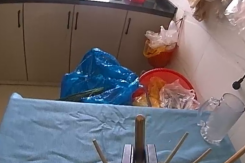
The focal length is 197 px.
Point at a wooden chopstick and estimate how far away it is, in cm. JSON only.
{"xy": [140, 142], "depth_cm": 12.1}
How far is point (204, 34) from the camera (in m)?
0.994
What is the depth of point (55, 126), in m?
0.484
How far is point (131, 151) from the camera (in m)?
0.113
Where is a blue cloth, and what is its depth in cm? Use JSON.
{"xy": [65, 142], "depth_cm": 45.8}
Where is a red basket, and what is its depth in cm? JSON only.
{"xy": [167, 88], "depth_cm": 101.8}
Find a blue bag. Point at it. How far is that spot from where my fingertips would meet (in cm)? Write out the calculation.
Where the fingertips would meet: pixel (139, 150), depth ≈ 13.1 cm
Blue bag: pixel (100, 78), depth ≈ 88.5 cm
Forward = object depth - fingertip depth = 88.5 - 13.1 = 75.4 cm
Right of the fingertips ≈ -18.1 cm
Down from the fingertips ≈ -13.0 cm
Distance = √(forward² + right² + down²) = √(75.4² + (-18.1)² + (-13.0)²) = 78.6 cm
